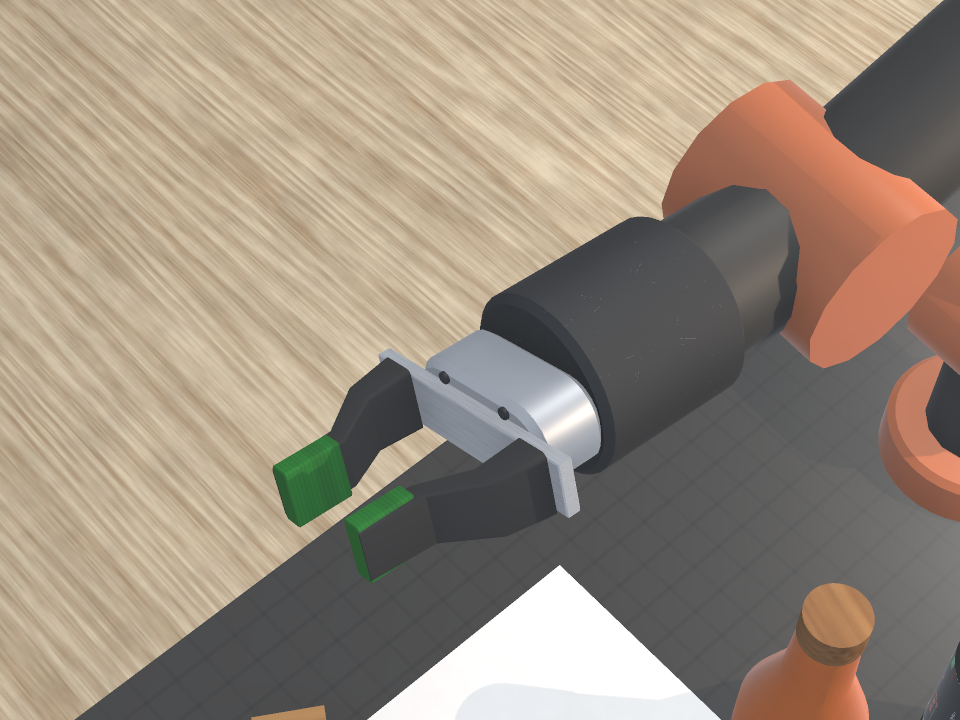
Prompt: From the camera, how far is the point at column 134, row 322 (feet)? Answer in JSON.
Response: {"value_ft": 6.4}

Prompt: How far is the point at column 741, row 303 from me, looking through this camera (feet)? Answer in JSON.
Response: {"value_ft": 2.1}

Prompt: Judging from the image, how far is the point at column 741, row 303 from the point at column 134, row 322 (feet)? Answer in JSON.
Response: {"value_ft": 4.5}

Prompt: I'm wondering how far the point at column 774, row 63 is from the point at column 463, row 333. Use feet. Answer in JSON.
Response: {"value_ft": 1.8}

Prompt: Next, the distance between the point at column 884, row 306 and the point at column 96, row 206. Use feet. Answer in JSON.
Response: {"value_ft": 4.9}

